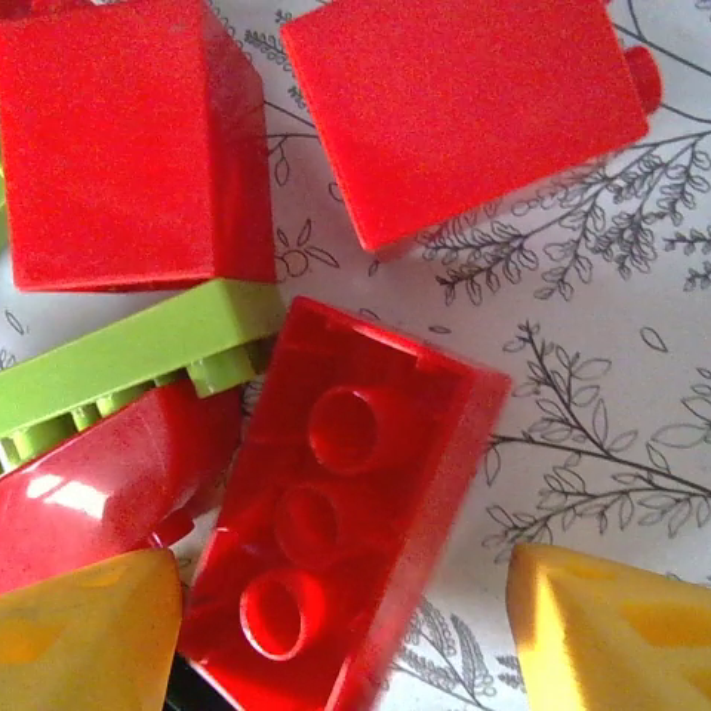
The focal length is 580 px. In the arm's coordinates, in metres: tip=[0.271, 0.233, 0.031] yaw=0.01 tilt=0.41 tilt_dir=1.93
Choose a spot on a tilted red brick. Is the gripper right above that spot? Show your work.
Tilted red brick: at (334, 563)
Spot straight below the gripper: (345, 575)
Gap right in the image ≈ 0.000 m
Gap up in the image ≈ 0.007 m
Image right, in the arm's axes = (cos(yaw), sin(yaw)) = (cos(0.01), sin(0.01)) = (1.000, 0.010)
Image up, in the arm's axes = (-sin(yaw), cos(yaw)) = (-0.010, 1.000)
Move = gap right × image right + gap up × image up = 0.000 × (1.000, 0.010) + 0.007 × (-0.010, 1.000) = (0.000, 0.007) m
New position = tip + move = (0.271, 0.233) + (0.000, 0.007) = (0.271, 0.240) m
Length of the move = √(0.000² + 0.007²) = 0.007 m
Lined up (within 0.02 m)? 0.007 < 0.02, so yes
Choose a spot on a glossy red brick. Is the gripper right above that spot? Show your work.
Glossy red brick: at (67, 496)
Spot straight below the gripper: (345, 575)
Gap right in the image ≈ -0.039 m
Gap up in the image ≈ 0.016 m
Image right, in the arm's axes = (cos(yaw), sin(yaw)) = (cos(0.01), sin(0.01)) = (1.000, 0.010)
Image up, in the arm's axes = (-sin(yaw), cos(yaw)) = (-0.010, 1.000)
Move = gap right × image right + gap up × image up = -0.039 × (1.000, 0.010) + 0.016 × (-0.010, 1.000) = (-0.039, 0.016) m
New position = tip + move = (0.271, 0.233) + (-0.039, 0.016) = (0.232, 0.249) m
Length of the move = √((-0.039)² + 0.016²) = 0.042 m
Lined up (within 0.02 m)? 0.042 ≥ 0.02, so no
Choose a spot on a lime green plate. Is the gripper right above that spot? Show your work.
Lime green plate: at (67, 393)
Spot straight below the gripper: (345, 575)
Gap right in the image ≈ -0.038 m
Gap up in the image ≈ 0.031 m
Image right, in the arm's axes = (cos(yaw), sin(yaw)) = (cos(0.01), sin(0.01)) = (1.000, 0.010)
Image up, in the arm's axes = (-sin(yaw), cos(yaw)) = (-0.010, 1.000)
Move = gap right × image right + gap up × image up = -0.038 × (1.000, 0.010) + 0.031 × (-0.010, 1.000) = (-0.038, 0.031) m
New position = tip + move = (0.271, 0.233) + (-0.038, 0.031) = (0.233, 0.264) m
Length of the move = √((-0.038)² + 0.031²) = 0.049 m
Lined up (within 0.02 m)? 0.049 ≥ 0.02, so no
